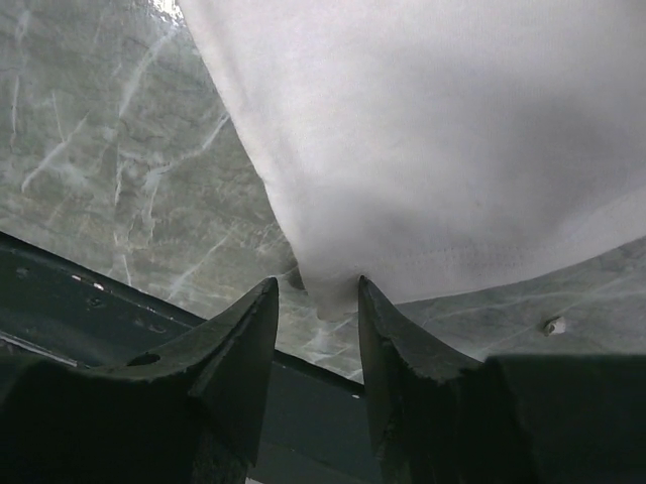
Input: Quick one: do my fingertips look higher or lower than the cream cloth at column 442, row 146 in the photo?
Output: Lower
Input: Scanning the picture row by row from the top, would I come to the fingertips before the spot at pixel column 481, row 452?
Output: Yes
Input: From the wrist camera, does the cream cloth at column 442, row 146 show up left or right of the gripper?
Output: Right
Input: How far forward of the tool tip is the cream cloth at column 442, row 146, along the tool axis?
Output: Roughly 0.6in
